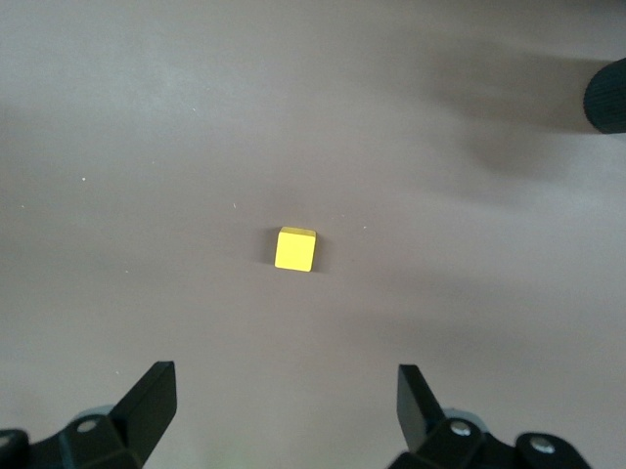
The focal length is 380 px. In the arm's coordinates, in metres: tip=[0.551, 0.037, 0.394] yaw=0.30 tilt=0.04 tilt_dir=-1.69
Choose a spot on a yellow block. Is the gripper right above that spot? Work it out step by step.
Yellow block: at (296, 241)
Spot straight below the gripper: (309, 240)
Gap right in the picture ~ -0.017 m
Gap up in the picture ~ -0.002 m
Picture right, in the arm's axes = (cos(yaw), sin(yaw)) = (cos(0.30), sin(0.30)) = (0.955, 0.296)
Picture up, in the arm's axes = (-sin(yaw), cos(yaw)) = (-0.296, 0.955)
Move = gap right * picture right + gap up * picture up = -0.017 * (0.955, 0.296) + (-0.002) * (-0.296, 0.955) = (-0.016, -0.007) m
Goal = tip + move = (0.551, 0.037) + (-0.016, -0.007) = (0.535, 0.030) m
Distance to move = sqrt((-0.016)**2 + (-0.007)**2) = 0.017 m
Lined up (within 0.02 m)? 0.017 < 0.02, so yes
